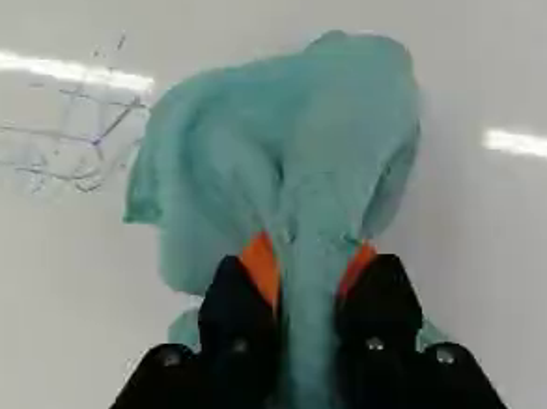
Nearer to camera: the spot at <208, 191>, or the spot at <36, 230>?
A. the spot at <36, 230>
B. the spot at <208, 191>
B.
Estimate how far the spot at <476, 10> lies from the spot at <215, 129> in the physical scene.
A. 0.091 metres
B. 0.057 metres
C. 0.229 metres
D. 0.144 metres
C.
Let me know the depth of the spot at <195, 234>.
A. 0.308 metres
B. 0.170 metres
B.
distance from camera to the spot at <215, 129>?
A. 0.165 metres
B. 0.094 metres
A.
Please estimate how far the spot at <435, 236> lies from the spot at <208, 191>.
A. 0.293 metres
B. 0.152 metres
B.
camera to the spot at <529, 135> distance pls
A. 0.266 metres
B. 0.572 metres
A.
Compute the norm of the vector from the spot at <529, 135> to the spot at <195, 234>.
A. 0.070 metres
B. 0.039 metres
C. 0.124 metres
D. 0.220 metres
D.
